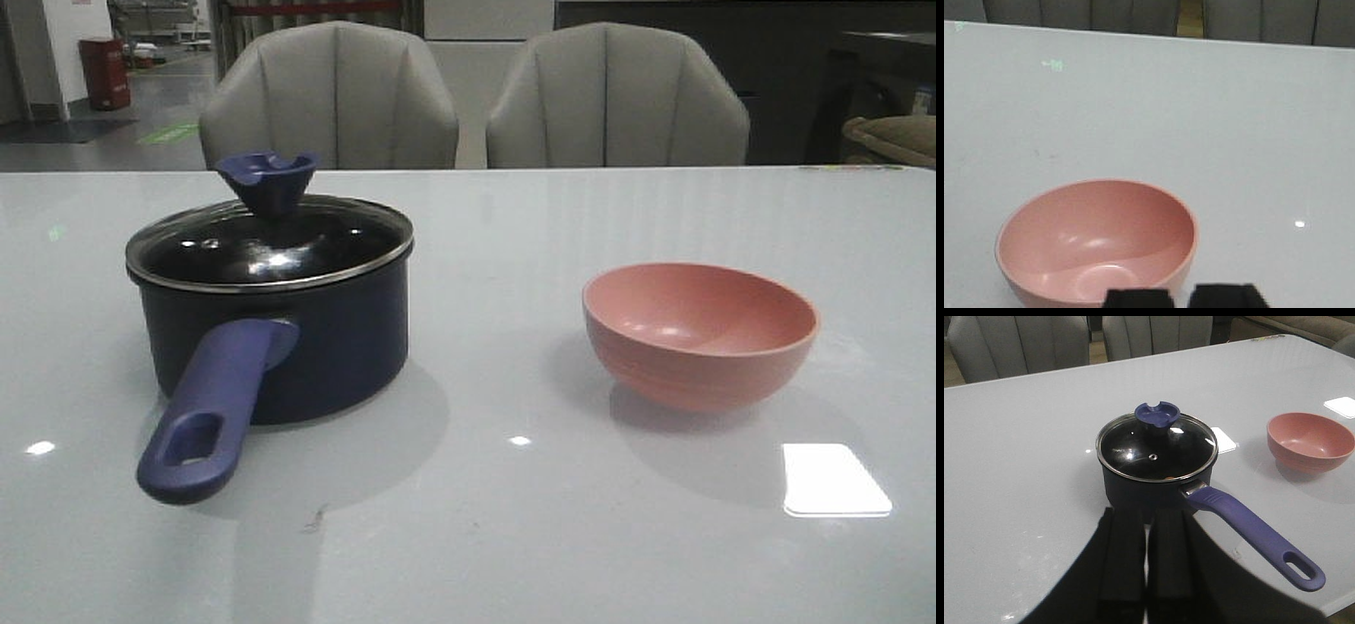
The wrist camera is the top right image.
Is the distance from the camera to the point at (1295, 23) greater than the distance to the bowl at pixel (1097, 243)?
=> Yes
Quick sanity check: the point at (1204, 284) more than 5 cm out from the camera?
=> Yes
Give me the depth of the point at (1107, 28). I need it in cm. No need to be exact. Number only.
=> 141
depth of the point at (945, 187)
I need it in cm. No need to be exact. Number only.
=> 55
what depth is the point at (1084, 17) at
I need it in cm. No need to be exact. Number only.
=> 143
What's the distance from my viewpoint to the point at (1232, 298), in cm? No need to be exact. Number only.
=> 11
